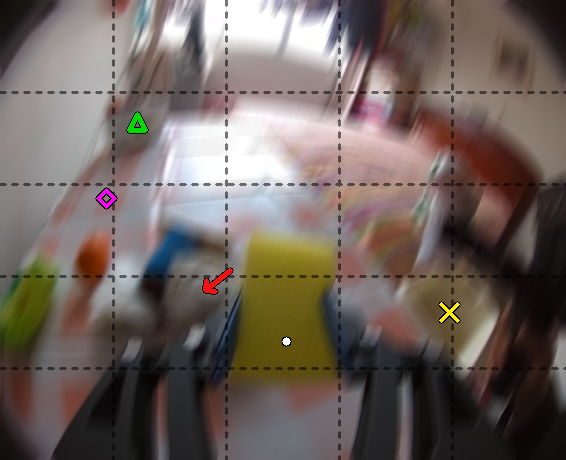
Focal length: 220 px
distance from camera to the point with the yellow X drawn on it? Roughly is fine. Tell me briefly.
It's about 34 cm away.
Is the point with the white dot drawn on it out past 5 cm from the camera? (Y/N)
Y
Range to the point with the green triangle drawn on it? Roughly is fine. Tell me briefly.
Depth: 43 cm.
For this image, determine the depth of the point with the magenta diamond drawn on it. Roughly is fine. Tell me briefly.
Looks like 30 cm.
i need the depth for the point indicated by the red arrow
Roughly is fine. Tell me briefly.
It's roughly 17 cm from the lens.
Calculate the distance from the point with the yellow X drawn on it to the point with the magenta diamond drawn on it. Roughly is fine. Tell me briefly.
Around 71 cm, point to point.
